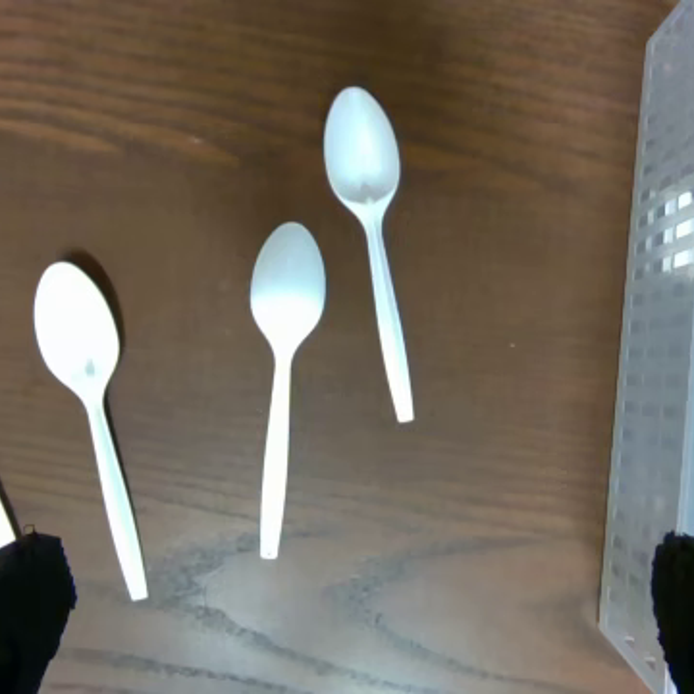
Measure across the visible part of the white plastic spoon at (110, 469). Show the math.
Actual size ≈ 17.1 cm
Edge pixels: (59, 262), (143, 599)
Size in pixels = √((143 − 59)² + (599 − 262)²) = 347 px
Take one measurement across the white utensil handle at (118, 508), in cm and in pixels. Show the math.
Actual size ≈ 9.9 cm
Edge pixels: (94, 404), (139, 598)
Size in pixels = √((139 − 94)² + (598 − 404)²) = 199 px
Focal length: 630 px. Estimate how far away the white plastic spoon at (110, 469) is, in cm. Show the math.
Distance from the camera = focal length × actual size ÷ size in pixels = 630 × 17.1 ÷ 347 = 31.0 cm
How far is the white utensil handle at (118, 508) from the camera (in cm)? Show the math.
Distance from the camera = focal length × actual size ÷ size in pixels = 630 × 9.9 ÷ 199 = 31.3 cm
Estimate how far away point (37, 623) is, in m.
0.09
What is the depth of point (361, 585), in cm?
31.7
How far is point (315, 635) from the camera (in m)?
0.32
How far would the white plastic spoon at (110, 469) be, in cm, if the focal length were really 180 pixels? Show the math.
Distance from the camera = focal length × actual size ÷ size in pixels = 180 × 17.1 ÷ 347 = 8.9 cm
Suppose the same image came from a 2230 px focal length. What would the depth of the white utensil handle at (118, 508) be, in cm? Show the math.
Distance from the camera = focal length × actual size ÷ size in pixels = 2230 × 9.9 ÷ 199 = 110.9 cm
